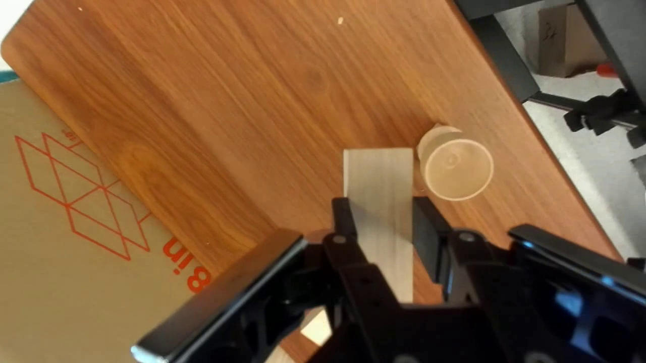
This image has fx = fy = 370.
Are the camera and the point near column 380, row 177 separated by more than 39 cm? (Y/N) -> N
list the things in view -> A black gripper, a pale wooden block, a small beige cup, a wood-grain tabletop, cardboard with red printing, and some black framing with a brown box near the floor.
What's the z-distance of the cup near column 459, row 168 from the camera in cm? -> 26.6 cm
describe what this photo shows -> A black gripper is holding a pale wooden block over a wood-grain table, right beside a small beige cup, with a cardboard box off to the left.
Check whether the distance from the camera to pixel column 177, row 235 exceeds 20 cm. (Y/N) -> Y
